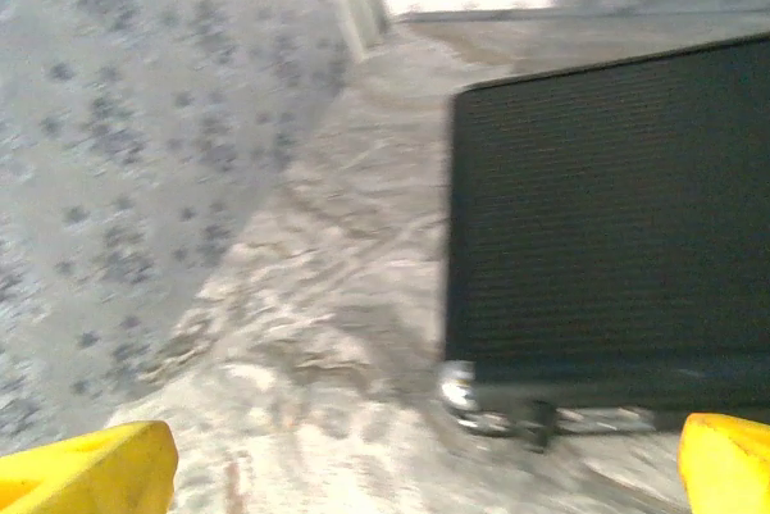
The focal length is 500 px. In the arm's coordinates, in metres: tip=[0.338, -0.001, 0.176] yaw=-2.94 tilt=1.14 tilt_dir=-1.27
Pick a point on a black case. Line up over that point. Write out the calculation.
Black case: at (634, 205)
Going straight down, the gripper lands: below the image
Offset right in the image ≈ 0.080 m
Offset up in the image ≈ 0.131 m
Image right, in the arm's axes = (cos(yaw), sin(yaw)) = (cos(-2.94), sin(-2.94)) = (-0.980, -0.200)
Image up, in the arm's axes = (-sin(yaw), cos(yaw)) = (0.200, -0.980)
Move = offset right * image right + offset up * image up = 0.080 * (-0.980, -0.200) + 0.131 * (0.200, -0.980) = (-0.052, -0.144) m
Target = tip + move = (0.338, -0.001) + (-0.052, -0.144) = (0.286, -0.145) m
Distance to move = sqrt((-0.052)^2 + (-0.144)^2) = 0.153 m
Lined up before moving (within 0.02 m)? 0.153 >= 0.02, so no
